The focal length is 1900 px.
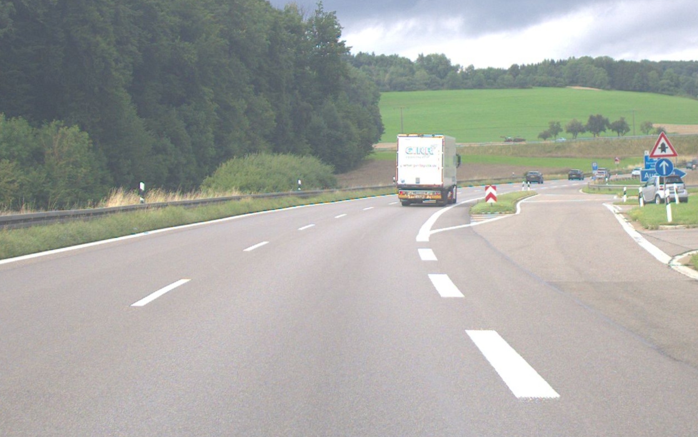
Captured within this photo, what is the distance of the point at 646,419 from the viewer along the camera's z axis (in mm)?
12030

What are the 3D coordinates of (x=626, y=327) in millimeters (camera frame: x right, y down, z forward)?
(2847, 1109, 19581)

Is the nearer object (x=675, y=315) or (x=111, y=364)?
(x=111, y=364)

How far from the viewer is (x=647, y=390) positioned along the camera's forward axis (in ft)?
45.6

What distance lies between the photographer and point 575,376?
48.7ft

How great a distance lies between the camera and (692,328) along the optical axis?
19544mm

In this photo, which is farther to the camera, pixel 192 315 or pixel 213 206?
pixel 213 206

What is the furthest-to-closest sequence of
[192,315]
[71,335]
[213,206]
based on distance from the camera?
[213,206] → [192,315] → [71,335]

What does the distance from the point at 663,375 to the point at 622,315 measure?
6.71 meters

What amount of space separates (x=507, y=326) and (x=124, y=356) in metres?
5.01

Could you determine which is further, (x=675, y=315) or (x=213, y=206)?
(x=213, y=206)

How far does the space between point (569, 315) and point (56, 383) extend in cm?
901

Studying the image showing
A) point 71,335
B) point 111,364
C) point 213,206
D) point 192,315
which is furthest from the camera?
point 213,206

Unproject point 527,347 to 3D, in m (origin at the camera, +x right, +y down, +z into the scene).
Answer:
(1.61, 1.16, 17.23)

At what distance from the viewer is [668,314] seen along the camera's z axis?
21.6 metres

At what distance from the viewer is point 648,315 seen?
21436 millimetres

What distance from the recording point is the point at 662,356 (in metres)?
16.6

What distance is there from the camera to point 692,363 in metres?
16.0

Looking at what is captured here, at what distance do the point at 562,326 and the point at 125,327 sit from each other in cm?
452

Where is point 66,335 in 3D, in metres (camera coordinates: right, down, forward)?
(-2.68, 1.10, 18.04)

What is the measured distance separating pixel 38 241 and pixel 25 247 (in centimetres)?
140

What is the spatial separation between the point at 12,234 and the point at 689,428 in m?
25.7

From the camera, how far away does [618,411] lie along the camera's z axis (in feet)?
41.5
